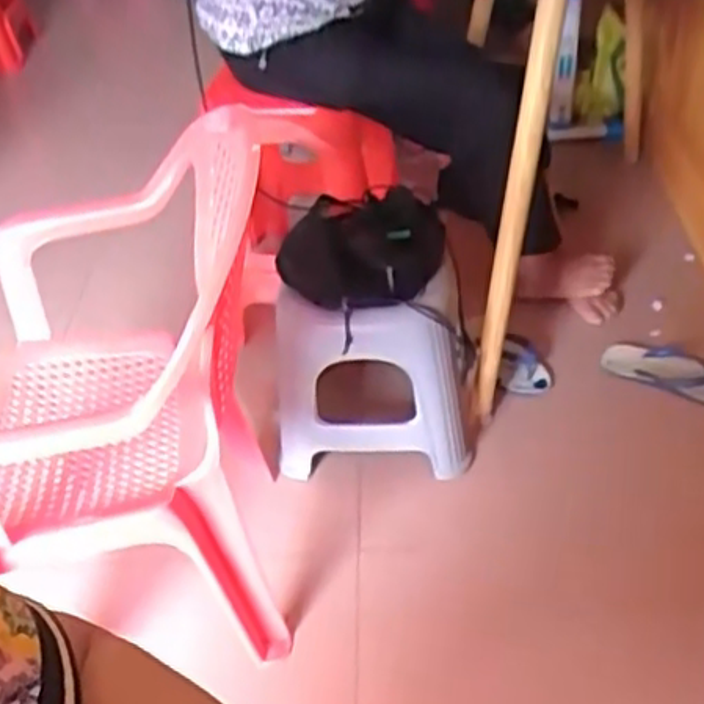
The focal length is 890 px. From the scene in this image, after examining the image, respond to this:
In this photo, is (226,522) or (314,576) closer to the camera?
(226,522)

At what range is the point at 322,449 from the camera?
4.632 ft

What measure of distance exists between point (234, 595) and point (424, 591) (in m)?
0.45

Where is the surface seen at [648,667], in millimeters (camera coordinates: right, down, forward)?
(437, 465, 1292)

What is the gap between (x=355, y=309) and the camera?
1.25 metres

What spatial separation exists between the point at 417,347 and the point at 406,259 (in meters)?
0.13

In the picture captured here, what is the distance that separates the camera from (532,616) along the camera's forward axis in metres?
1.40

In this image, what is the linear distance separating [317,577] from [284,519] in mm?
113

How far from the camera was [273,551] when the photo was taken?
4.278ft

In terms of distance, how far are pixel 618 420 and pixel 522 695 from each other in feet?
1.59

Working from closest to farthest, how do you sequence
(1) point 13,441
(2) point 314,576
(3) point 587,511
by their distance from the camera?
(1) point 13,441
(2) point 314,576
(3) point 587,511

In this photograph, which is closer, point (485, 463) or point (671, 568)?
point (671, 568)

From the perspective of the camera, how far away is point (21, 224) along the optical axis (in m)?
1.16

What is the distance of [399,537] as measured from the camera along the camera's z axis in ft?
4.67

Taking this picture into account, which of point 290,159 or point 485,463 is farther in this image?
point 290,159

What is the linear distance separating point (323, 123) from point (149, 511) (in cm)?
73.0

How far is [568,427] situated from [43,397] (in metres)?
0.86

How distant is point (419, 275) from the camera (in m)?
1.28

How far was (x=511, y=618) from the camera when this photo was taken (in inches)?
55.26

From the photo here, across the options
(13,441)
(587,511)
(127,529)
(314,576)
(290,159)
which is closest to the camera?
(13,441)

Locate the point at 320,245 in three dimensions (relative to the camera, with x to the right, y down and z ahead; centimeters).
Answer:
(-4.6, -15.6, 131.0)

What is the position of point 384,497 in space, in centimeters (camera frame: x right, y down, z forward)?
(5.3, 23.4, 142.2)

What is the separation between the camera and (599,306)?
173.0 centimetres
